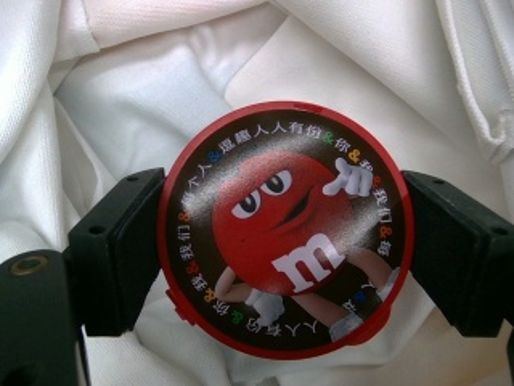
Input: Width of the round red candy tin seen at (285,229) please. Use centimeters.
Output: 5.7 centimeters.
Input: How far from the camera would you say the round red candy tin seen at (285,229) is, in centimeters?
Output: 7.6 centimeters.
